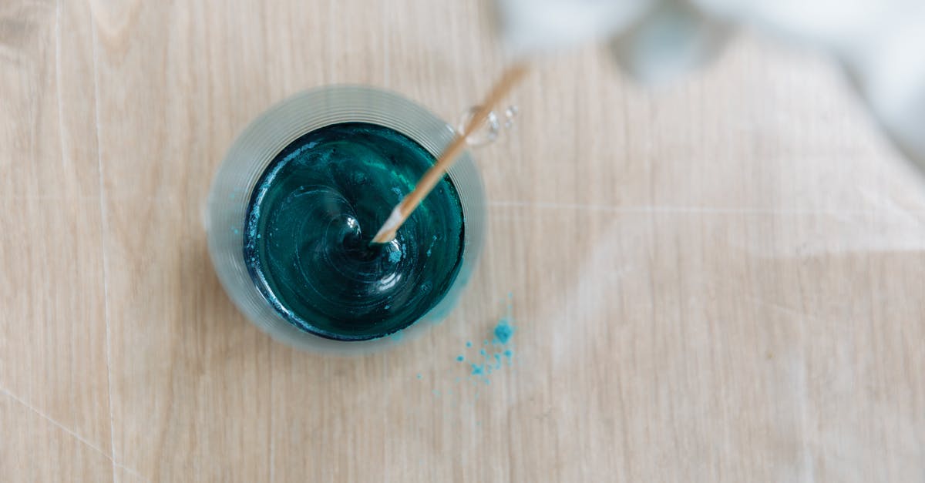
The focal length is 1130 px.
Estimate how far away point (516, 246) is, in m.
0.343
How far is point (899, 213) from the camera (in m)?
0.356
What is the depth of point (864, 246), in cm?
35.6
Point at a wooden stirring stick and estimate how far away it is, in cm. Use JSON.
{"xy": [449, 156], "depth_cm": 27.0}
